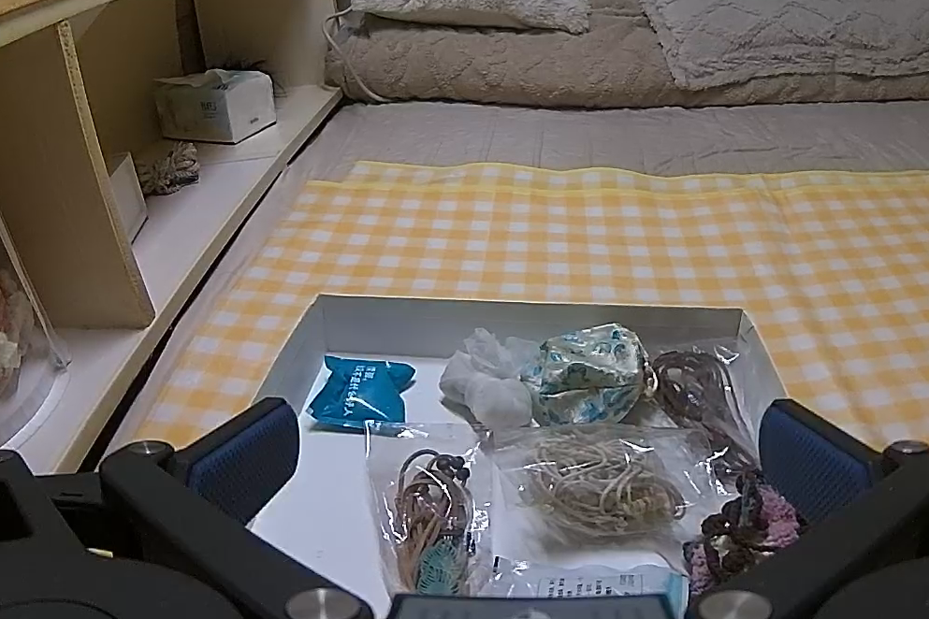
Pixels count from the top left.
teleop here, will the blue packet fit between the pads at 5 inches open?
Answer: yes
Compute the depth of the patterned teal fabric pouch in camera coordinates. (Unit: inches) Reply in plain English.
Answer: The distance from the camera to the patterned teal fabric pouch comes out to 16.8 inches.
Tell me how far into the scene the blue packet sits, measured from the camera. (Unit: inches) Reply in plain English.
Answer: The z-distance from the camera to the blue packet is 17.6 inches.
